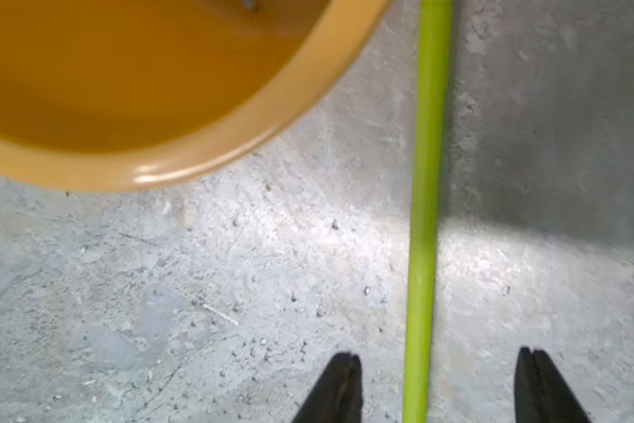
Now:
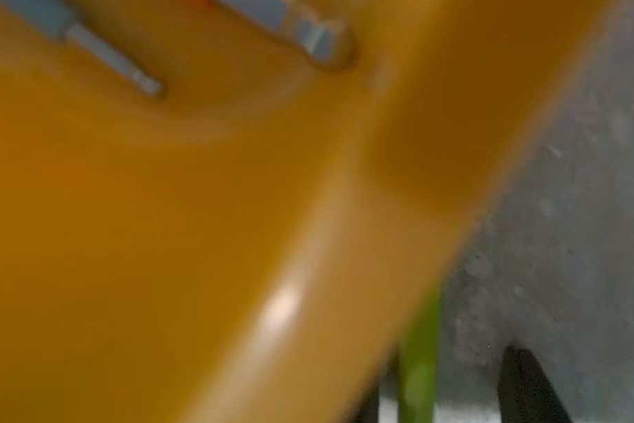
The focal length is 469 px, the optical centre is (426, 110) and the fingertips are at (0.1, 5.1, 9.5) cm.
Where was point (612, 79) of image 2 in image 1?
[563, 3]
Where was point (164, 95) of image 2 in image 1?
[258, 9]
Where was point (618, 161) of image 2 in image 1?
[569, 63]
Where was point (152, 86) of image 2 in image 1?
[250, 3]
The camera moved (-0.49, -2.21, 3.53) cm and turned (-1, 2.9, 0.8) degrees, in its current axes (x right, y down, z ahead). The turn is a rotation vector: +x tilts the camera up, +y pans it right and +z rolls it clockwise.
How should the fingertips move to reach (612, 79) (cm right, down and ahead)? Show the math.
In image 1: (563, 3)
Lens distortion: small, but non-square pixels can throw off triangulation
Estimated depth ≈ 8.1 cm
Right of the camera = (x - centre x) · depth / focal length = (612 - 426) · 8.1 / 469 = 3.2 cm
Down from the camera = (y - centre y) · depth / focal length = (79 - 110) · 8.1 / 469 = -0.5 cm
Offset = (right, down, depth) - fingertips = (3.2, -0.5, 8.1) - (0.1, 5.1, 9.5) = (3.1, -5.6, -1.4) cm
Between the fingers? no
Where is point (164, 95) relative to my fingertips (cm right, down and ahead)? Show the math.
In image 1: (258, 9)
Lens distortion: small, but non-square pixels can throw off triangulation
Estimated depth ≈ 8.1 cm
Right of the camera = (x - centre x) · depth / focal length = (164 - 426) · 8.1 / 469 = -4.5 cm
Down from the camera = (y - centre y) · depth / focal length = (95 - 110) · 8.1 / 469 = -0.3 cm
Offset = (right, down, depth) - fingertips = (-4.5, -0.3, 8.1) - (0.1, 5.1, 9.5) = (-4.6, -5.4, -1.4) cm
Between the fingers? no
